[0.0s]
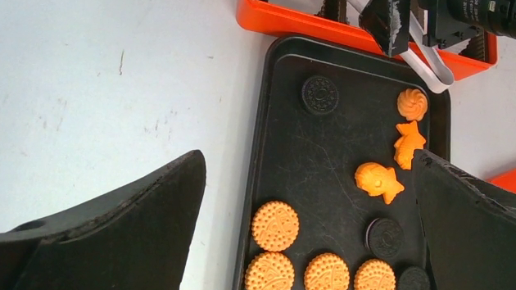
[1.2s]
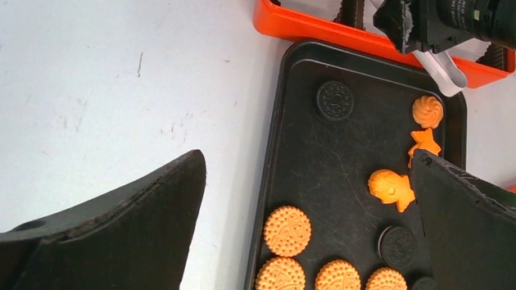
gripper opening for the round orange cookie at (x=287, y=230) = 0.048 m
